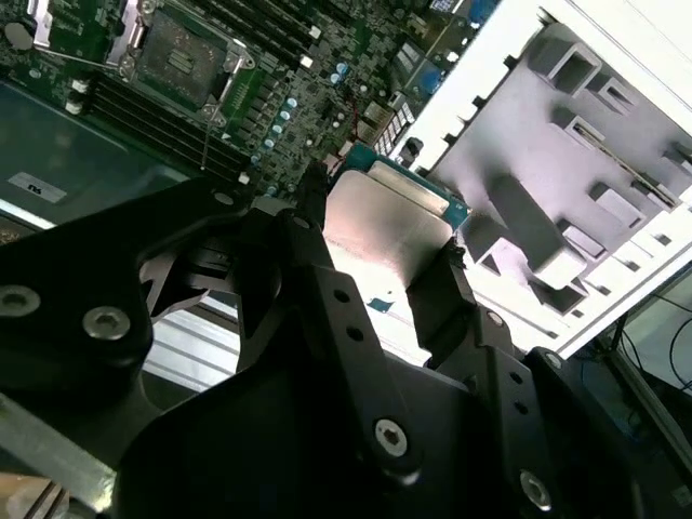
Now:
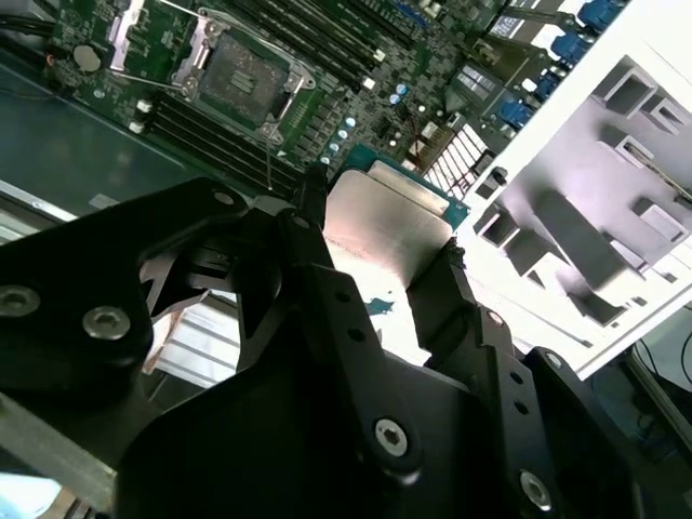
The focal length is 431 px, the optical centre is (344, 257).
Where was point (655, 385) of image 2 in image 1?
[643, 383]
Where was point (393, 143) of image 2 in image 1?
[336, 124]
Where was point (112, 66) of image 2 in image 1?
[36, 41]
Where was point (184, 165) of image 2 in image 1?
[126, 149]
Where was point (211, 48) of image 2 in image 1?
[146, 26]
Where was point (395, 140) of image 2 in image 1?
[338, 121]
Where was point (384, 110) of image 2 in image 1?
[327, 91]
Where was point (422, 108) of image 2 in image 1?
[363, 88]
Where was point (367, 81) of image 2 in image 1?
[304, 59]
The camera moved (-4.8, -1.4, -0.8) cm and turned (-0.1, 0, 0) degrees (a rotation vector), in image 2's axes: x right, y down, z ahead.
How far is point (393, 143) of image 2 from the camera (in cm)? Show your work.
In image 1: (336, 124)
Lens distortion: small
Without the rotation = (336, 124) rotated by (0.1, 0, 0) degrees = (336, 123)
Disparity in x = 336 - 393 = -57 px
Pixels from centre = 336 - 344 = -8 px
Depth = (focal length * move right - pixels from centre * move ahead) / disparity = (431 * (-4.8) - (-8) * (-0.8)) / (-57) = (-2068.8 - 6.4) / (-57) = -2075.2 / (-57) = 36.4 cm
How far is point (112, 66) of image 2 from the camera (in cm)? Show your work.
In image 1: (36, 41)
Lens distortion: small
Without the rotation = (36, 41) rotated by (0.1, 0, 0) degrees = (36, 40)
Disparity in x = 36 - 112 = -76 px
Pixels from centre = 36 - 344 = -308 px
Depth = (focal length * move right - pixels from centre * move ahead) / disparity = (431 * (-4.8) - (-308) * (-0.8)) / (-76) = (-2068.8 - 246.4) / (-76) = -2315.2 / (-76) = 30.5 cm
